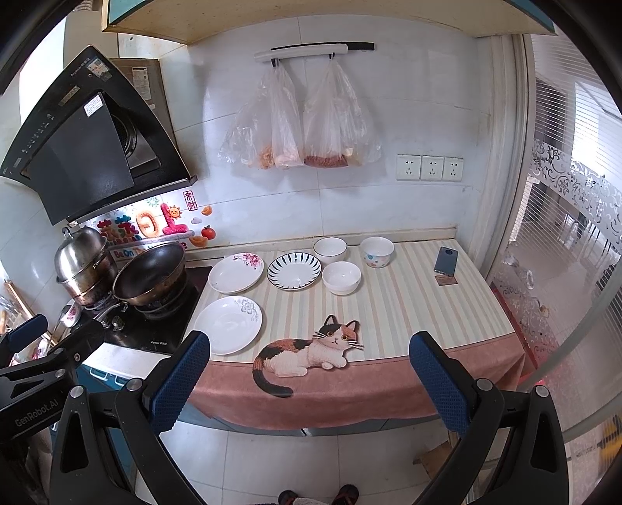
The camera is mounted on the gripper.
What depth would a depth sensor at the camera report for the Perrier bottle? I'd need a view that shows the Perrier bottle, and this one doesn't.
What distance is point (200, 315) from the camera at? Roughly 688 millimeters
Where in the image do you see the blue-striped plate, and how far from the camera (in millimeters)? (293, 270), 828 millimeters
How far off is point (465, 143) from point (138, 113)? Roughly 1012 millimeters
